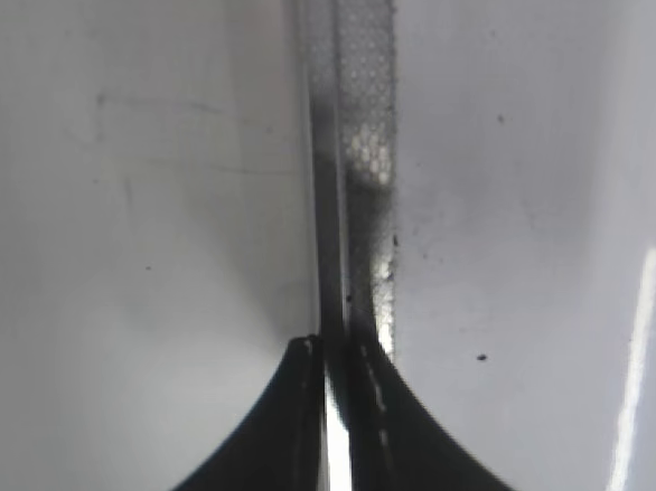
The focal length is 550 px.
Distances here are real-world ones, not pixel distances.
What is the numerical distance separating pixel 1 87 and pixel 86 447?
8.1cm

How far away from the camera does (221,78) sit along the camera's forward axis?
3.99 inches

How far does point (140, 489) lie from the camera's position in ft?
0.448

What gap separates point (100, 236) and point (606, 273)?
4.09 inches

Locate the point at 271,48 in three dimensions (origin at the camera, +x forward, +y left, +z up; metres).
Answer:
(0.100, 0.010, 0.036)

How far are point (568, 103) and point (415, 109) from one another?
0.092 feet

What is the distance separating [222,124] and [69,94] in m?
0.028

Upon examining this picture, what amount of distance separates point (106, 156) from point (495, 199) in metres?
0.076

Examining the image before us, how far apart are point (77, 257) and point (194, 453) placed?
0.179ft

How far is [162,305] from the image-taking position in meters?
0.117

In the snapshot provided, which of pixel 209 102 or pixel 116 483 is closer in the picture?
pixel 209 102

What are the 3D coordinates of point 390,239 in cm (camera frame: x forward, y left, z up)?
(11.0, -1.2, 0.1)

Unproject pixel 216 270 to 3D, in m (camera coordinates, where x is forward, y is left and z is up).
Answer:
(0.115, 0.023, -0.005)

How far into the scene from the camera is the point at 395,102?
10.0cm

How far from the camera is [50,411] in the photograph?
0.408 ft

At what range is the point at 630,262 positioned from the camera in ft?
0.381

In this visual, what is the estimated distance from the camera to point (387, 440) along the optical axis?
3.18 inches

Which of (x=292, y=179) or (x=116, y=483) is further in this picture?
(x=116, y=483)

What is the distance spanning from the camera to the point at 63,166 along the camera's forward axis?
0.105 meters

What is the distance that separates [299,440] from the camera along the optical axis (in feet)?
0.268

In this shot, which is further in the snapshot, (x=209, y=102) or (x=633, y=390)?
(x=633, y=390)
